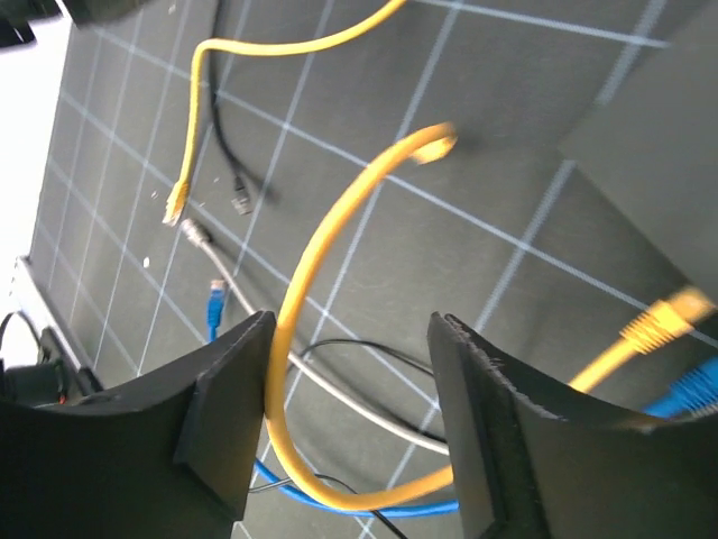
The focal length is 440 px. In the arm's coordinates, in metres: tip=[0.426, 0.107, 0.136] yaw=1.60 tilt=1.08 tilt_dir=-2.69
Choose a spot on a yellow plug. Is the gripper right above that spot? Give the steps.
Yellow plug: pixel (662, 320)
Spot straight below the gripper: (487, 312)
Error right in the picture ≈ 0.083 m
Error up in the picture ≈ 0.000 m
Picture right, in the arm's axes = (cos(yaw), sin(yaw)) = (cos(1.60), sin(1.60)) = (-0.029, 1.000)
Picture up, in the arm's axes = (-sin(yaw), cos(yaw)) = (-1.000, -0.029)
Move = error right × picture right + error up × picture up = 0.083 × (-0.029, 1.000) + 0.000 × (-1.000, -0.029) = (-0.002, 0.083) m
Target = tip + move = (0.426, 0.107) + (-0.002, 0.083) = (0.424, 0.190) m
Length of the move = √((-0.002)² + 0.083²) = 0.083 m
Lined up (within 0.02 m)? 0.083 ≥ 0.02, so no
